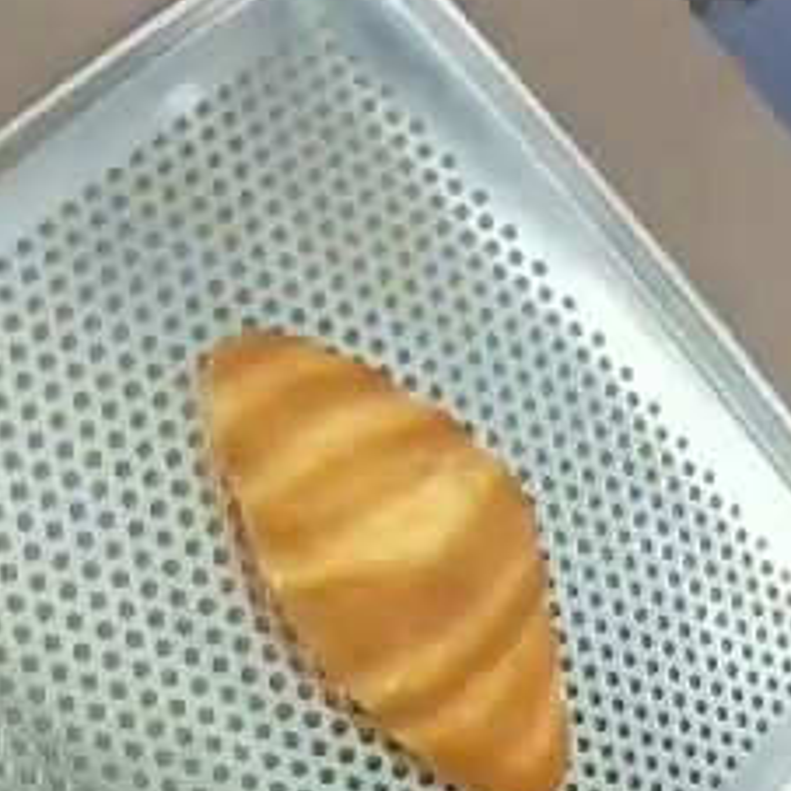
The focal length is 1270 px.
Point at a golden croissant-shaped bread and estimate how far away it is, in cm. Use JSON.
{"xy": [390, 533], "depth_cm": 29.9}
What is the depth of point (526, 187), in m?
0.370
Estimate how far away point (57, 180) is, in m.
0.324
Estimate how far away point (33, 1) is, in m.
0.325
